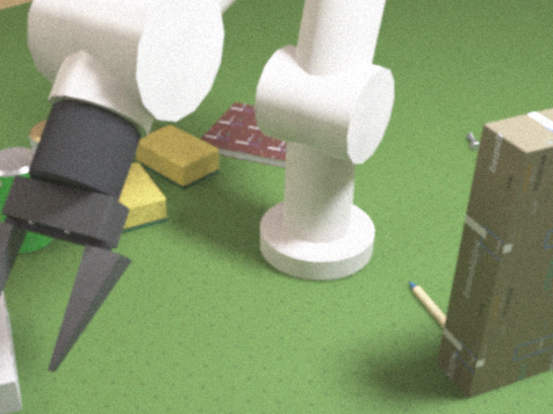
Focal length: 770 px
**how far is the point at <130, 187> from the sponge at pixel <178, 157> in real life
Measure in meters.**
~0.096 m.

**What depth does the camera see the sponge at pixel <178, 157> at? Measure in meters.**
~1.081 m.

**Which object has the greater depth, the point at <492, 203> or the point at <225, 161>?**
The point at <225, 161>.

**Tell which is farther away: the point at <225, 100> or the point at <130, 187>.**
The point at <225, 100>.

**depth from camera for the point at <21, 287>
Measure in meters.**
~0.896 m.

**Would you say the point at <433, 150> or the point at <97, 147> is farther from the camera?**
The point at <433, 150>.

